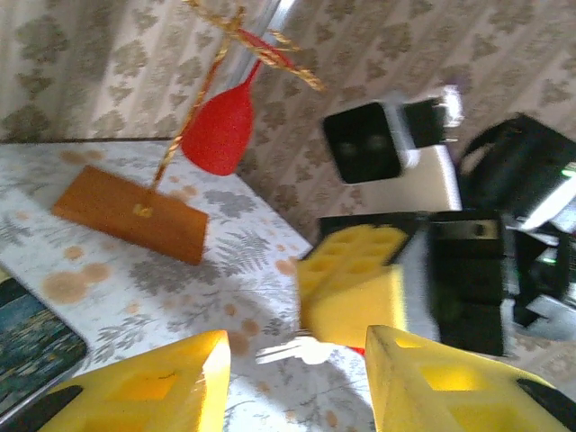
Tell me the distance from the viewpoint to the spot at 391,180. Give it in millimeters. approx. 200 millimeters
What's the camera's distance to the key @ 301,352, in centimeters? approx. 13.6 centimeters
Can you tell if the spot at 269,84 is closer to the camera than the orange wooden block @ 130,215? nope
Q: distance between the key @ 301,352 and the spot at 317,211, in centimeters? approx. 69.4 centimeters
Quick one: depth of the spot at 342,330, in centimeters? approx. 12.8 centimeters
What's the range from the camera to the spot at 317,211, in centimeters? approx. 82.4 centimeters
